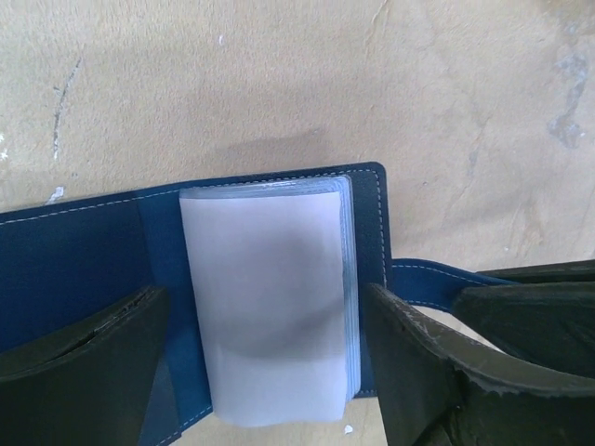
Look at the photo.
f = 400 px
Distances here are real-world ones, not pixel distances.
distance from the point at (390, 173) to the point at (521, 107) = 10.1 centimeters.
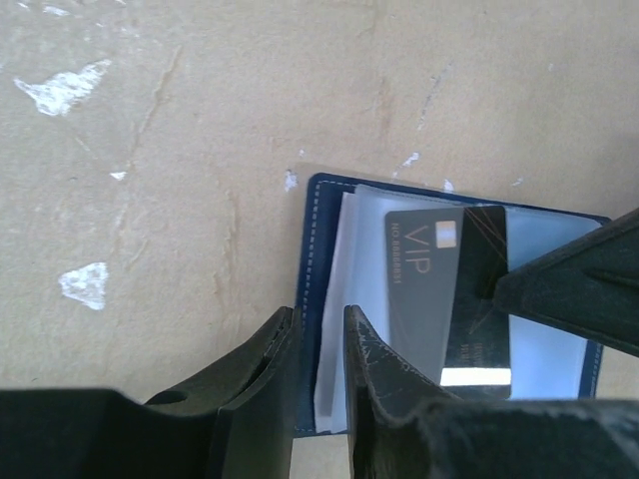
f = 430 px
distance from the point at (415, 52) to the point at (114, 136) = 12.7 centimeters.
